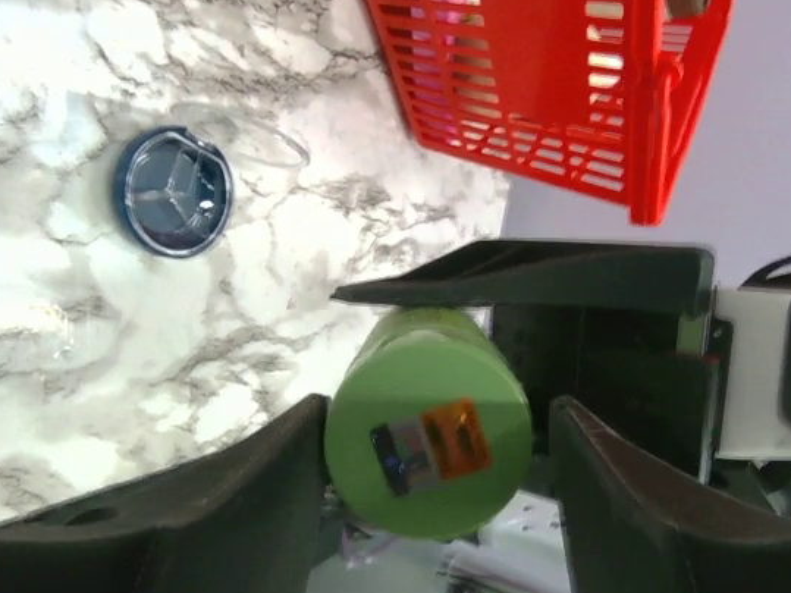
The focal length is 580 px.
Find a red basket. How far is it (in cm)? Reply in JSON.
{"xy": [551, 75], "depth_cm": 40.5}
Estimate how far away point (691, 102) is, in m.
0.54
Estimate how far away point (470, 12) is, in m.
0.39
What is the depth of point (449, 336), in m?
0.14
